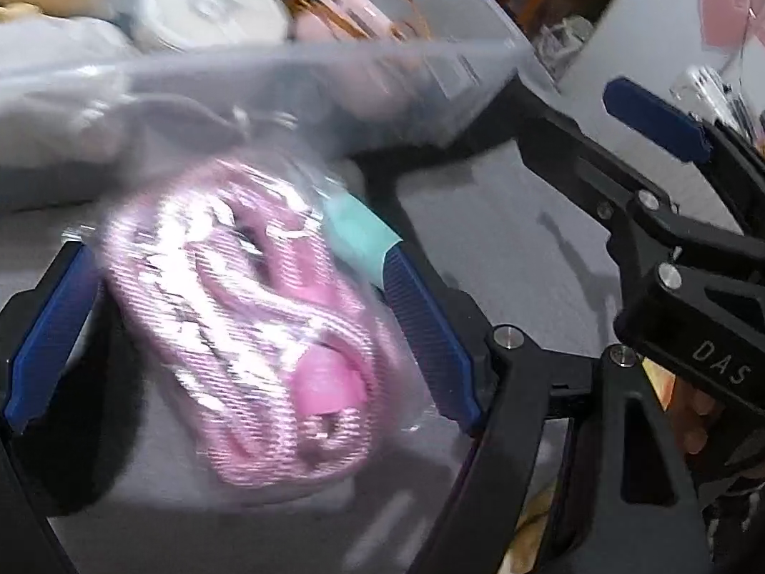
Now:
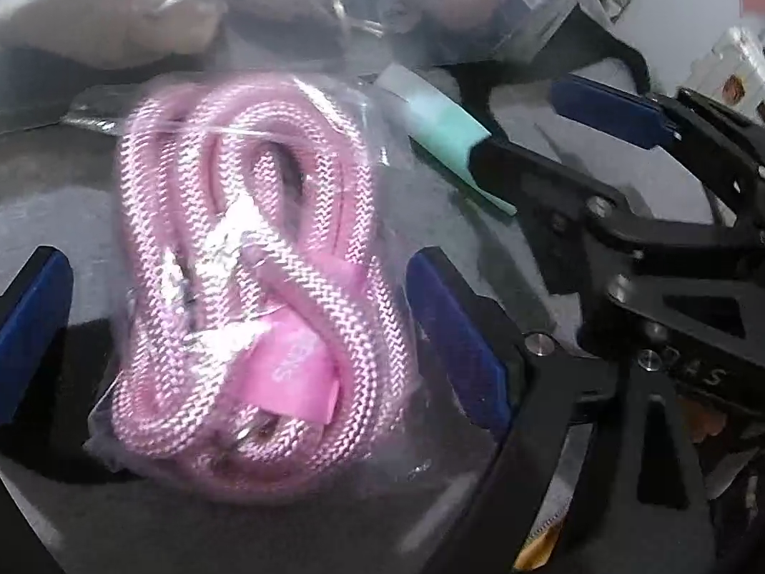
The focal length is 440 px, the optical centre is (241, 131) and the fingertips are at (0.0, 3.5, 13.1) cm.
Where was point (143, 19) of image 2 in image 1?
[51, 139]
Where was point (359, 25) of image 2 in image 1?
[270, 117]
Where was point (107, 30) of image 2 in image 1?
[22, 146]
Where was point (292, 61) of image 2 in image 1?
[204, 151]
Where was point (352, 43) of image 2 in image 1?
[259, 139]
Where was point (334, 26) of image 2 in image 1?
[237, 131]
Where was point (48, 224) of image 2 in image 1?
out of view
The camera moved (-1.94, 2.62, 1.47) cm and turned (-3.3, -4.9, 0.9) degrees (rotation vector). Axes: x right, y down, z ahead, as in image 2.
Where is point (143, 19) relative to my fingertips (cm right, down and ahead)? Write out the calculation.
Match in image 1: (51, 139)
Lens distortion: small
Corrected for the turn = (51, 139) rotated by (3.3, 4.9, -0.9) degrees = (94, 116)
Parallax in y = 116 - 19 = 97 px
Pixels from centre = 116 - 131 = -15 px
Depth = (focal length * move down - pixels from centre * move ahead) / parallax = (440 * 2.62 - (-15) * 1.47) / 97 = (1152.8 - (-22.05)) / 97 = 1174.85 / 97 = 12.1 cm
Right of the camera ≈ -2.8 cm
Down from the camera ≈ -3.2 cm
Offset = (right, down, depth) - fingertips = (-2.8, -3.2, 12.1) - (0.0, 3.5, 13.1) = (-2.8, -6.7, -1.0) cm
Between the fingers? no
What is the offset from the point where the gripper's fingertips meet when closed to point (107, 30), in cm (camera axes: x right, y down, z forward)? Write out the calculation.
Match in image 1: (22, 146)
Lens distortion: too large to triangulate
Depth by eye ≈ 11.2 cm
Right of the camera ≈ -3.6 cm
Down from the camera ≈ -2.7 cm
Offset = (right, down, depth) - fingertips = (-3.6, -2.7, 11.2) - (0.0, 3.5, 13.1) = (-3.6, -6.2, -1.9) cm
Between the fingers? no
